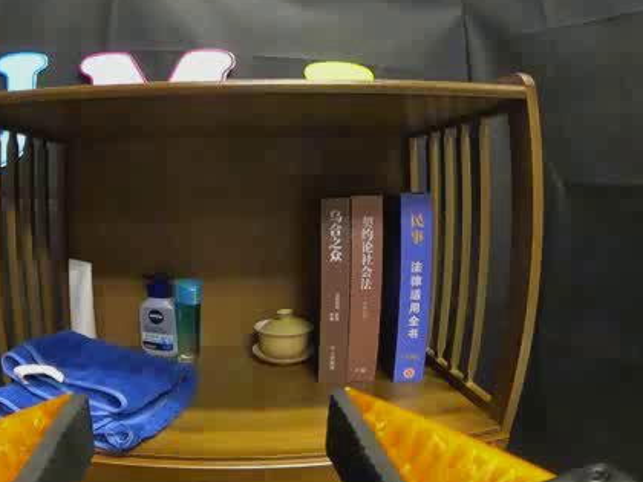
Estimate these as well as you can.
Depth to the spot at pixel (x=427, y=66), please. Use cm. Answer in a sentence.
The estimated depth of the spot at pixel (x=427, y=66) from the camera is 111.2 centimetres.
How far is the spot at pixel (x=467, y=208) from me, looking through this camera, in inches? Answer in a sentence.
In this image, the depth of the spot at pixel (x=467, y=208) is roughly 22.8 inches.
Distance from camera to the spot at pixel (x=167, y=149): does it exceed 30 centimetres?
Yes.
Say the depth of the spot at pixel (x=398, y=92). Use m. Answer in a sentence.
Relative to the camera, the spot at pixel (x=398, y=92) sits at a depth of 0.420 metres.
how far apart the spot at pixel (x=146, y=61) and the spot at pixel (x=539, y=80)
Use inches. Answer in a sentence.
The 3D distance between the spot at pixel (x=146, y=61) and the spot at pixel (x=539, y=80) comes to 35.0 inches.
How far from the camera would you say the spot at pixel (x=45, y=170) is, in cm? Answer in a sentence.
Relative to the camera, the spot at pixel (x=45, y=170) sits at a depth of 59.8 centimetres.
